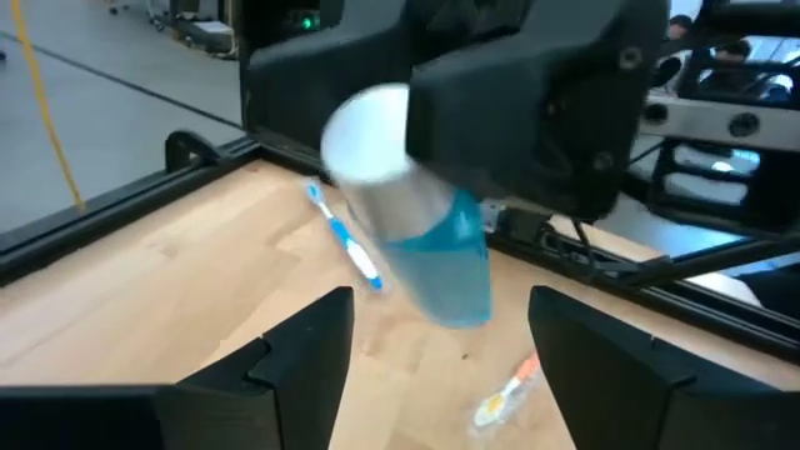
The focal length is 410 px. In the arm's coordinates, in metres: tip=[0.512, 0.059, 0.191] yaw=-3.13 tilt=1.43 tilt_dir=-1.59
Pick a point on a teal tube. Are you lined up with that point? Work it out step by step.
Teal tube: pixel (430, 238)
Spot straight below the gripper: (440, 299)
Offset right in the picture ≈ -0.011 m
Offset up in the picture ≈ -0.015 m (measured parallel to the ground, though from here the point appears above the landing spot)
Picture right, in the arm's axes = (cos(yaw), sin(yaw)) = (cos(-3.13), sin(-3.13)) = (-1.000, -0.012)
Picture up, in the arm's axes = (-sin(yaw), cos(yaw)) = (0.012, -1.000)
Move = offset right * picture right + offset up * picture up = -0.011 * (-1.000, -0.012) + (-0.015) * (0.012, -1.000) = (0.011, 0.015) m
Target = tip + move = (0.512, 0.059) + (0.011, 0.015) = (0.523, 0.074) m
Length of the move = sqrt(0.011^2 + 0.015^2) = 0.019 m
Lined up (within 0.02 m)? 0.019 < 0.02, so yes
